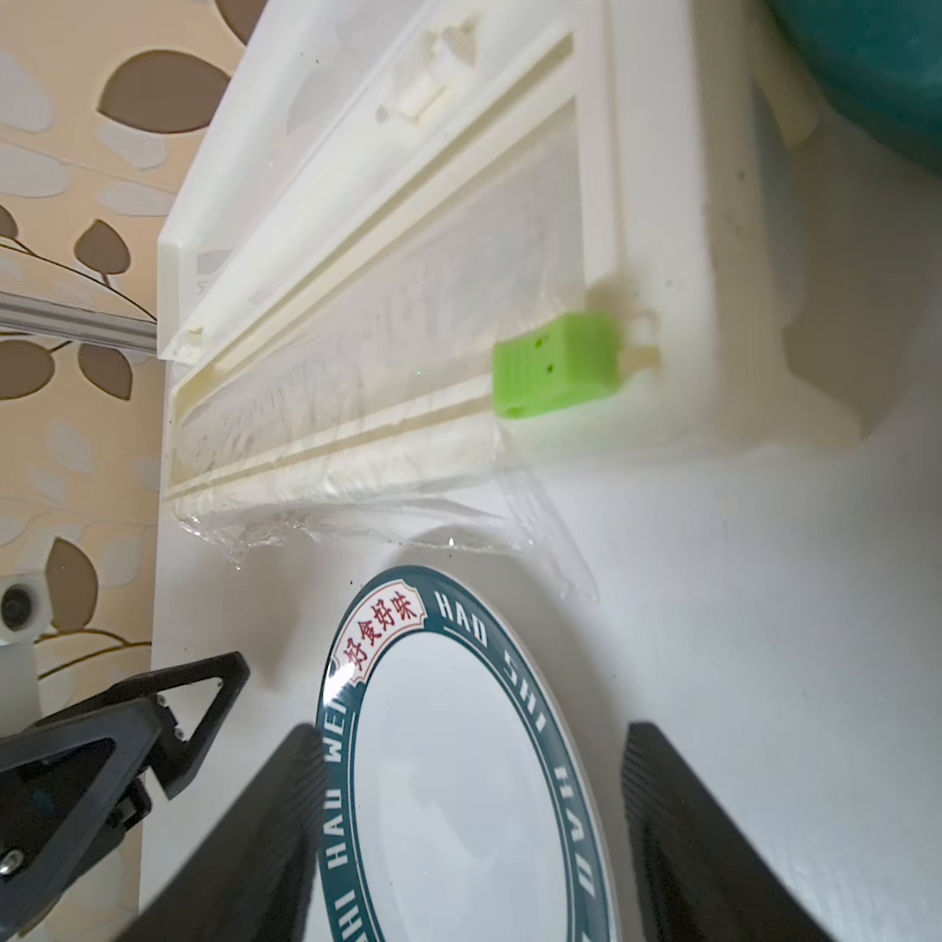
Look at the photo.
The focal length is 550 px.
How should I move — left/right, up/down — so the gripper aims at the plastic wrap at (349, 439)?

Left 0.03 meters, then up 0.03 meters

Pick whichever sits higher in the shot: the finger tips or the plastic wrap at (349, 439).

The plastic wrap at (349, 439)

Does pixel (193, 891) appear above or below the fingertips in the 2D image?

Below

